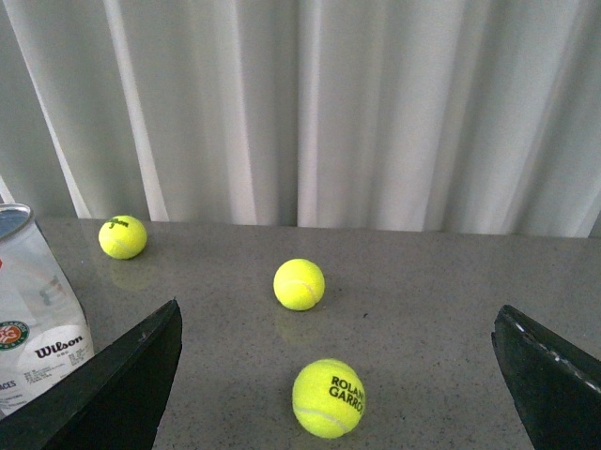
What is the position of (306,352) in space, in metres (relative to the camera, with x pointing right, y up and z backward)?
(0.007, -0.144, -0.437)

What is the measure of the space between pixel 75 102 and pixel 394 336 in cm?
60.6

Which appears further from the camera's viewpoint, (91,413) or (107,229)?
(107,229)

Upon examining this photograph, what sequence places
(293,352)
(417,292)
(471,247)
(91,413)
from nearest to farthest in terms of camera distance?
(91,413) < (293,352) < (417,292) < (471,247)

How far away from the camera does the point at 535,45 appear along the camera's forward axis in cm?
53.0

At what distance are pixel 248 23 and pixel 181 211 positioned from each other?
35.2 centimetres

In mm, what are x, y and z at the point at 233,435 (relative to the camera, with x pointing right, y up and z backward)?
(-63, -193, -348)

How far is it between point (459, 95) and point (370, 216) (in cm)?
25.8

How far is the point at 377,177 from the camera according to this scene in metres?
0.674

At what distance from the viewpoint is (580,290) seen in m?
0.552

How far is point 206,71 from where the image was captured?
0.577 m

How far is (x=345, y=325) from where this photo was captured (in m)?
0.476

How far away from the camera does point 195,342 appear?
0.449 metres

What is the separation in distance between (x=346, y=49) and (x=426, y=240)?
1.145ft

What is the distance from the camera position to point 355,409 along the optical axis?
0.320 metres

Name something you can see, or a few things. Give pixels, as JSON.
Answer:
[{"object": "tennis can", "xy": [34, 313]}]

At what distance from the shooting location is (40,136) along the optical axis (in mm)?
654

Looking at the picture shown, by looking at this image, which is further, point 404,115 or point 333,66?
point 404,115
